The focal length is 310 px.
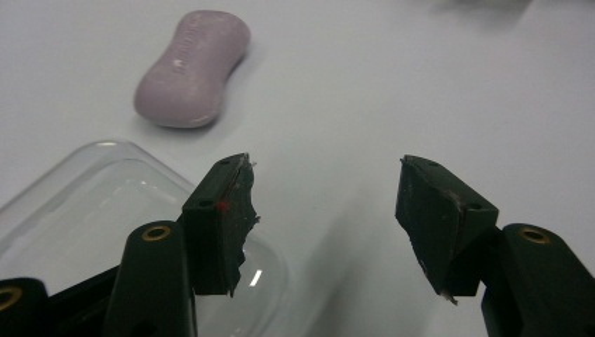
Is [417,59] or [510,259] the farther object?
[417,59]

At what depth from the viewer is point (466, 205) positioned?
0.07 metres

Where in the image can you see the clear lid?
(84, 204)

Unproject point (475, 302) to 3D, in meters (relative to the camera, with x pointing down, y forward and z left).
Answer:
(0.056, 0.126, -0.074)

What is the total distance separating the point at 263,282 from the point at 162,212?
6.5cm

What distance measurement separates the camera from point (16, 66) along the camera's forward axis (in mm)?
229

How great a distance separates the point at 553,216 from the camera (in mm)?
144

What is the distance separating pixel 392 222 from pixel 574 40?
196 millimetres

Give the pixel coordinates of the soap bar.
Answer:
[192,68]

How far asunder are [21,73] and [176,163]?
160mm

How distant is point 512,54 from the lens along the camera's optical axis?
0.20 m

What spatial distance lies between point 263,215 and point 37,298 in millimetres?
102

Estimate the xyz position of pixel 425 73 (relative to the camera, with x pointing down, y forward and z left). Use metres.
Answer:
(-0.062, 0.199, -0.084)

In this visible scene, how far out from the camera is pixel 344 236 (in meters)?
0.14

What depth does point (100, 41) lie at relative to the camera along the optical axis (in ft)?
0.79

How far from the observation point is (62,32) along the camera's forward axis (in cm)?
25.0

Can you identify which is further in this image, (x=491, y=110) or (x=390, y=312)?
(x=491, y=110)

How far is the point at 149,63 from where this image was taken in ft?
0.72

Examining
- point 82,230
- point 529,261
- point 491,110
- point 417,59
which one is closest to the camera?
point 529,261
